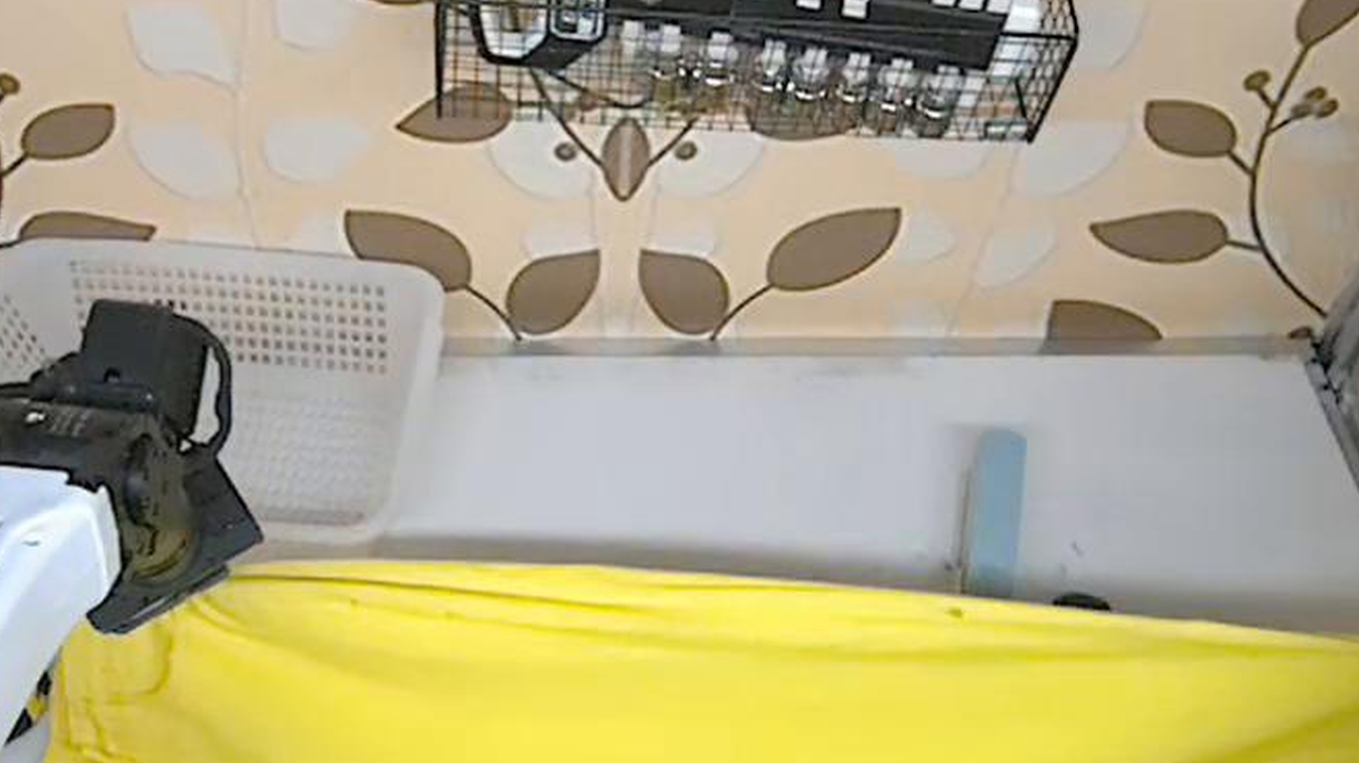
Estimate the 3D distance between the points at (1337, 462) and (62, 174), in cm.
99.0
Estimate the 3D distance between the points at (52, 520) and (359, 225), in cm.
63.2
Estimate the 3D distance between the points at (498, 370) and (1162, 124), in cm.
52.9
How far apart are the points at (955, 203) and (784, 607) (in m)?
0.463
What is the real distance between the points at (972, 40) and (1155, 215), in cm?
40.3
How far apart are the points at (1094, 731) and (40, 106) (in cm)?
82.5
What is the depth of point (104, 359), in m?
0.709
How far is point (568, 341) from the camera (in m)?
1.264
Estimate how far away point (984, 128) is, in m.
0.908
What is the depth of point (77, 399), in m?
0.706
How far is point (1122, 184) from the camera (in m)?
1.138
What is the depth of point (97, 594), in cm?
63.2
